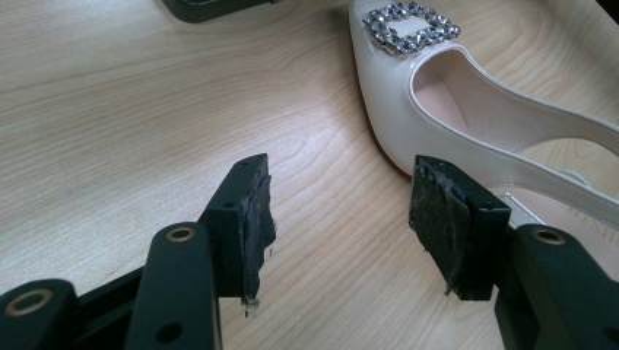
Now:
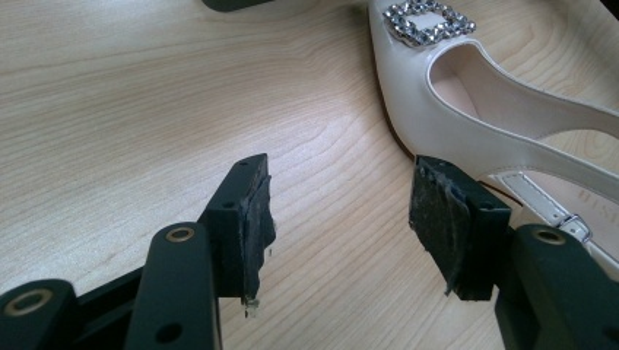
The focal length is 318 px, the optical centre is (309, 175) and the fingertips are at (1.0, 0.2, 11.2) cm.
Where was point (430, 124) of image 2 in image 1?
[414, 136]
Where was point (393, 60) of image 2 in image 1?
[375, 69]
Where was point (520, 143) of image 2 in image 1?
[507, 159]
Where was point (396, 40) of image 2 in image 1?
[377, 48]
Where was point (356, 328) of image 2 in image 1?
out of view
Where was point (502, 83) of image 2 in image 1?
[489, 89]
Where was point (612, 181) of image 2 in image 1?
[600, 201]
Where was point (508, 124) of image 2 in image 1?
[496, 132]
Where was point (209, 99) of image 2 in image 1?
[180, 120]
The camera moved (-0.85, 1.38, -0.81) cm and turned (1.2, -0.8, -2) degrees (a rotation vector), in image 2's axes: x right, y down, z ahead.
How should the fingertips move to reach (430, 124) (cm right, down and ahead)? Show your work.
In image 1: (414, 136)
Lens distortion: small
With the camera's turn undone = (414, 136) rotated by (-1.2, 0.8, 2) degrees = (420, 146)
Shift in y = 146 - 124 = 22 px
Pixels from centre = 146 - 175 = -29 px
Depth = (focal length * move down - pixels from centre * move ahead) / shift = (318 * 1.38 - (-29) * (-0.81)) / 22 = (438.84 - 23.49) / 22 = 415.35 / 22 = 18.9 cm
Right of the camera = (x - centre x) * depth / focal length = (430 - 309) * 18.9 / 318 = 7.2 cm
Down from the camera = (y - centre y) * depth / focal length = (124 - 175) * 18.9 / 318 = -3.0 cm
Offset = (right, down, depth) - fingertips = (7.2, -3.0, 18.9) - (1.0, 0.2, 11.2) = (6.2, -3.2, 7.7) cm
Would the fingertips close on that exact spot? no
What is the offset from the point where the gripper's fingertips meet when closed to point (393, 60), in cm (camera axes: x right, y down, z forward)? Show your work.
In image 1: (375, 69)
Lens distortion: small
With the camera's turn undone = (375, 69) rotated by (-1.2, 0.8, 2) degrees = (383, 78)
Shift in y = 78 - 60 = 18 px
Pixels from centre = 78 - 175 = -97 px
Depth = (focal length * move down - pixels from centre * move ahead) / shift = (318 * 1.38 - (-97) * (-0.81)) / 18 = (438.84 - 78.57) / 18 = 360.27 / 18 = 20.0 cm
Right of the camera = (x - centre x) * depth / focal length = (393 - 309) * 20.0 / 318 = 5.3 cm
Down from the camera = (y - centre y) * depth / focal length = (60 - 175) * 20.0 / 318 = -7.2 cm
Offset = (right, down, depth) - fingertips = (5.3, -7.2, 20.0) - (1.0, 0.2, 11.2) = (4.3, -7.4, 8.8) cm
Would the fingertips close on that exact spot? no
